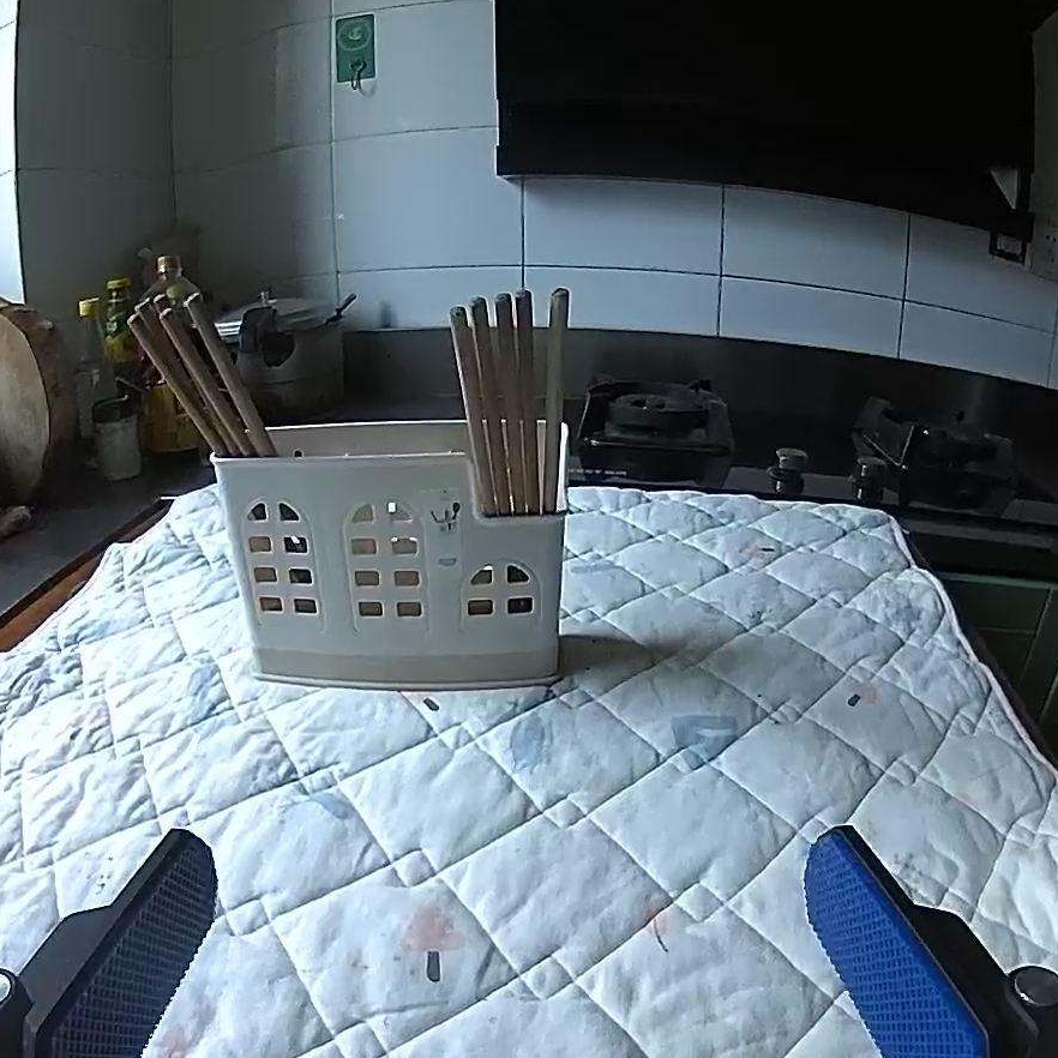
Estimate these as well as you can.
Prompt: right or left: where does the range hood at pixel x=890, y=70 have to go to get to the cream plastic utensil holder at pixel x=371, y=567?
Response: left

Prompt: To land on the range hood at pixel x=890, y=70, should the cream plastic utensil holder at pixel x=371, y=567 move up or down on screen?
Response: up

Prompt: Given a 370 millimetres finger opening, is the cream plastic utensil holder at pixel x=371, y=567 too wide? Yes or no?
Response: no

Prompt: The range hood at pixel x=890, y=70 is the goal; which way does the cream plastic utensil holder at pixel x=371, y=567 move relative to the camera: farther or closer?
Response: farther

